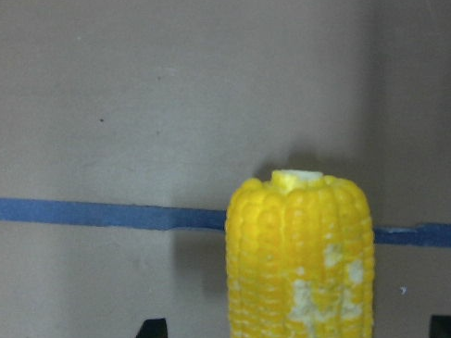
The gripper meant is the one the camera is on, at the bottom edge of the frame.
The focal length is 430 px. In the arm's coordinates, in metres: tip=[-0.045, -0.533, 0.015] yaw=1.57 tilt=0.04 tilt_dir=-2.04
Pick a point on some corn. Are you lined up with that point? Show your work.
Corn: at (301, 284)
Spot straight below the gripper: (295, 327)
Offset right in the picture ≈ 0.001 m
Offset up in the picture ≈ 0.027 m
Picture right, in the arm's axes = (cos(yaw), sin(yaw)) = (cos(1.57), sin(1.57)) = (0.001, 1.000)
Picture up, in the arm's axes = (-sin(yaw), cos(yaw)) = (-1.000, 0.001)
Move = offset right × picture right + offset up × picture up = 0.001 × (0.001, 1.000) + 0.027 × (-1.000, 0.001) = (-0.027, 0.001) m
Goal = tip + move = (-0.045, -0.533) + (-0.027, 0.001) = (-0.072, -0.532) m
Distance to move = √((-0.027)² + 0.001²) = 0.027 m
Lined up (within 0.02 m)? 0.027 ≥ 0.02, so no
